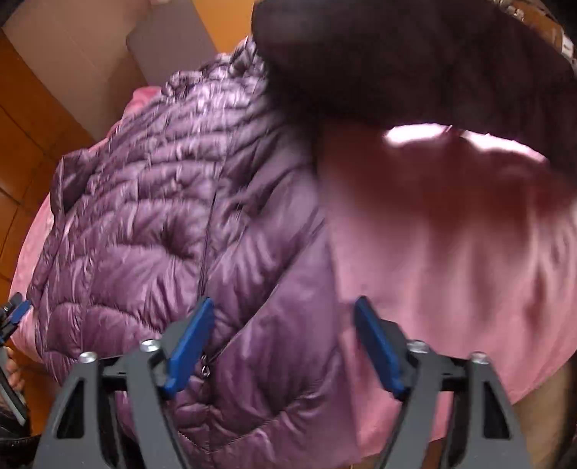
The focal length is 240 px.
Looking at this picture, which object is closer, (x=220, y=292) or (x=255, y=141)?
(x=220, y=292)

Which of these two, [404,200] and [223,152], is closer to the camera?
[404,200]

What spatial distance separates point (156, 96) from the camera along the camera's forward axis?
1.201ft

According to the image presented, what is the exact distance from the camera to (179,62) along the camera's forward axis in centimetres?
73.2

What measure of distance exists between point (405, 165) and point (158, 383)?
0.590 feet

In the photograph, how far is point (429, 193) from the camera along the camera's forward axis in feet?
0.418

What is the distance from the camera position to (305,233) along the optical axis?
112 mm

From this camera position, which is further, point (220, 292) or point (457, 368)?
point (220, 292)

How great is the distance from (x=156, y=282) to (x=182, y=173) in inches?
4.10

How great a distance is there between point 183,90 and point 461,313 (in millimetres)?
495

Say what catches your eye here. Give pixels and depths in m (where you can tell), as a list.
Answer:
- brown box (79, 53)
- jacket (160, 222): 0.169 m
- pink bedcover (454, 271): 0.100 m

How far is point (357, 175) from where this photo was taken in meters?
0.148

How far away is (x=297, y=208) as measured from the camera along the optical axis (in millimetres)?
122

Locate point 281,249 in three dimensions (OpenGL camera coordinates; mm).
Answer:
(-4, -8, -115)

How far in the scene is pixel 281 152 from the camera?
170 millimetres

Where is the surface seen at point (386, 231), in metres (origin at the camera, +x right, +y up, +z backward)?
(0.054, 0.002, -0.122)

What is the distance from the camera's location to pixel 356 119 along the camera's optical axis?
0.180m

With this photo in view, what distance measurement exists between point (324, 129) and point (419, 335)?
170mm
